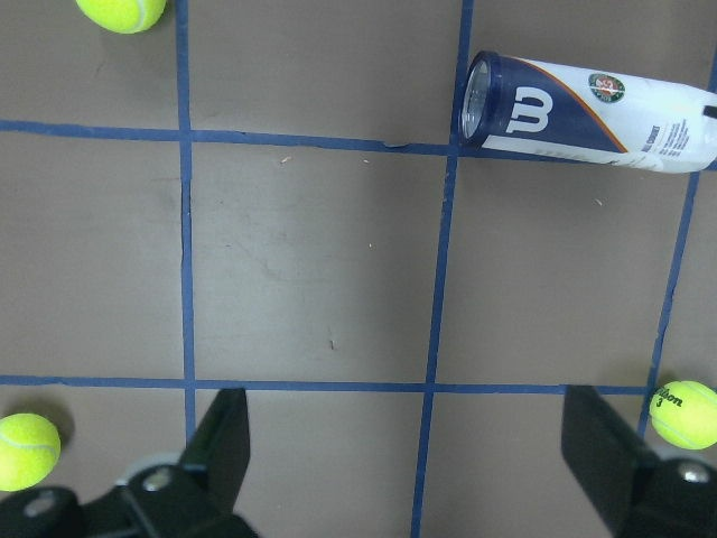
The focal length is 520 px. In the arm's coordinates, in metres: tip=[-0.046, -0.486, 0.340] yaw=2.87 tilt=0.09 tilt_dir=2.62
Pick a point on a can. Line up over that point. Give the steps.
Can: at (533, 107)
Going straight down, the gripper lands at: (354, 226)
Error right in the picture ≈ 0.138 m
Error up in the picture ≈ 0.101 m
Picture right, in the arm's axes = (cos(yaw), sin(yaw)) = (cos(2.87), sin(2.87)) = (-0.963, 0.268)
Picture up, in the arm's axes = (-sin(yaw), cos(yaw)) = (-0.268, -0.963)
Move = error right * picture right + error up * picture up = 0.138 * (-0.963, 0.268) + 0.101 * (-0.268, -0.963) = (-0.160, -0.060) m
Goal = tip + move = (-0.046, -0.486) + (-0.160, -0.060) = (-0.206, -0.546) m
Length of the move = sqrt((-0.160)^2 + (-0.060)^2) = 0.171 m
Lined up before moving (within 0.02 m)? 0.171 >= 0.02, so no
